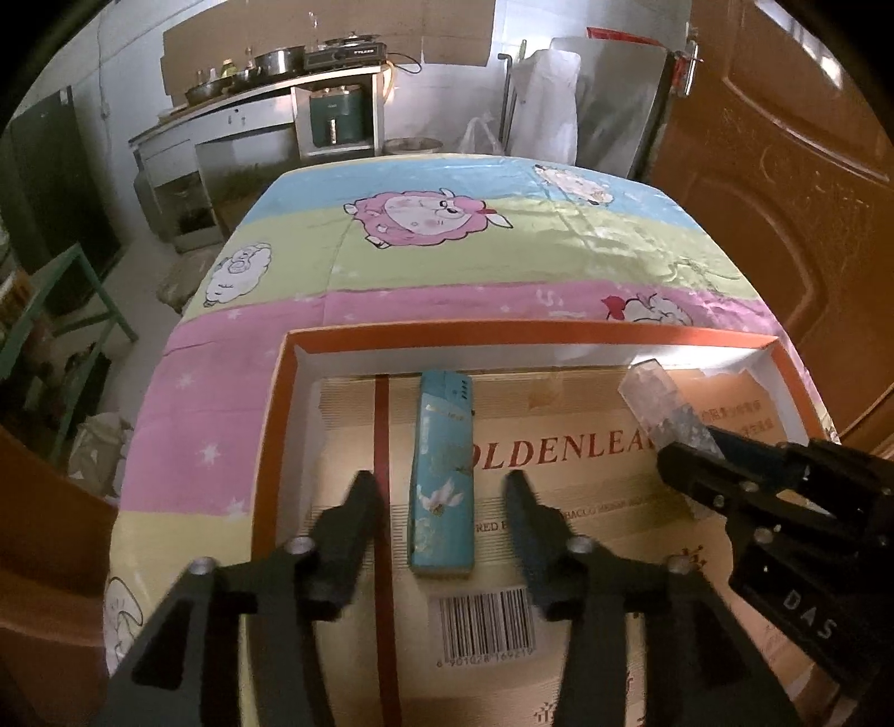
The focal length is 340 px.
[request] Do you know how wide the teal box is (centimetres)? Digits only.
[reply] 2
